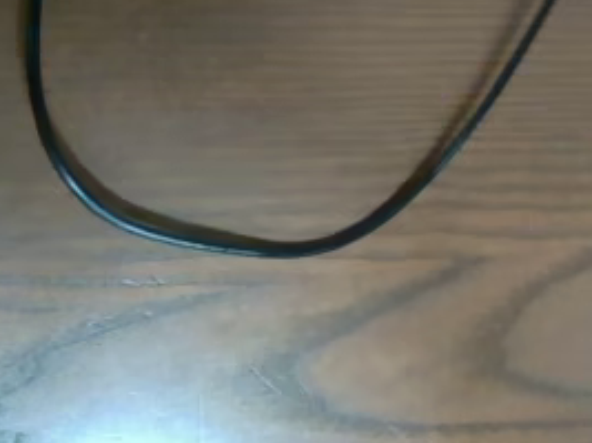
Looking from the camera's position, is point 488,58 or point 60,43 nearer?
point 60,43

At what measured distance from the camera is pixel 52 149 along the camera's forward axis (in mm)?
255

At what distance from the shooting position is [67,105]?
0.258 metres

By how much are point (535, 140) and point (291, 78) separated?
0.115 meters

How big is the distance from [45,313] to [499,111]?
0.670 feet

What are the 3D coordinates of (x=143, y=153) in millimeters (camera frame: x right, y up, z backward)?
(-57, 25, -267)

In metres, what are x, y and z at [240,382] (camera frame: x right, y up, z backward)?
(-0.022, -0.063, -0.281)

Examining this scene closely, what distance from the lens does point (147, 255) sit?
0.880 feet

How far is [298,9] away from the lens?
0.936ft

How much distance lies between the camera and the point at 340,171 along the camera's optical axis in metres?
0.292

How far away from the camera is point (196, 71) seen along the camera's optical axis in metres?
0.273

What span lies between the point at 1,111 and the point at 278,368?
0.465ft

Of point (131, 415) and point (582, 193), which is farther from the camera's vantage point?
point (582, 193)

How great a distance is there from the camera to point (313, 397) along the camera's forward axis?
0.291m

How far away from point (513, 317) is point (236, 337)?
0.412ft

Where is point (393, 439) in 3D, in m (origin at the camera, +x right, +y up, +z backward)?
(0.041, -0.092, -0.303)

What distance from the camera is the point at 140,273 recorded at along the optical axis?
0.268m

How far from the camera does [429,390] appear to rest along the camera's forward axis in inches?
12.11

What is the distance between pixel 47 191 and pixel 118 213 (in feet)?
0.086

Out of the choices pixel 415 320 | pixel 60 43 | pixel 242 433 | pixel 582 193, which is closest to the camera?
pixel 60 43

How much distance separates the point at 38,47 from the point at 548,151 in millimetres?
217

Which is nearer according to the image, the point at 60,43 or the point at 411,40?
the point at 60,43

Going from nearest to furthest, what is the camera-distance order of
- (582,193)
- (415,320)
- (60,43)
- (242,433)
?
(60,43) < (242,433) < (415,320) < (582,193)
